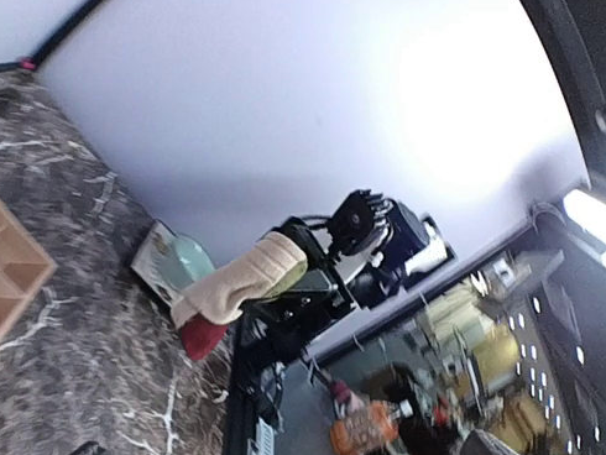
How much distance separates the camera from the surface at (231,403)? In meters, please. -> It's about 0.681 m away.
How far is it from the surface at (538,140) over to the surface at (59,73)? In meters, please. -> Estimated: 1.111 m.
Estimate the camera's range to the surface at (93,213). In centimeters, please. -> I'd estimate 66.0 cm.
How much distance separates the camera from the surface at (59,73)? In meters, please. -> 0.786 m from the camera.
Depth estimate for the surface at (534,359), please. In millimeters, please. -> Looks like 4304 mm.
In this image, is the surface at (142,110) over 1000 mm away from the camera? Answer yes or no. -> no
